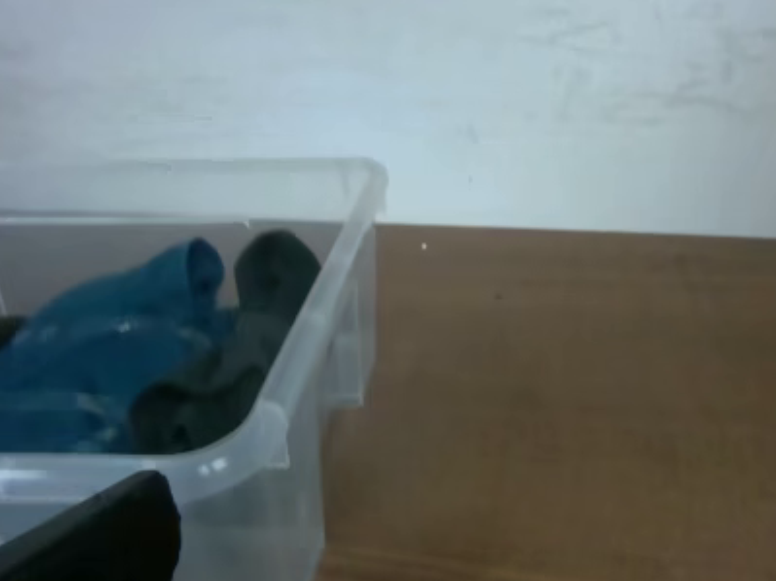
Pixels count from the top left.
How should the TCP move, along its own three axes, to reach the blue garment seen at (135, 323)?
left 19.9 centimetres, down 10.5 centimetres and forward 24.4 centimetres
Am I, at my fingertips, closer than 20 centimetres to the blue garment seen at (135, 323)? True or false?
false
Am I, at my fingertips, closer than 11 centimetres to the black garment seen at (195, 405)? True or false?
false
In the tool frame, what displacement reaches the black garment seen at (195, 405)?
left 11.7 centimetres, down 8.6 centimetres and forward 14.1 centimetres
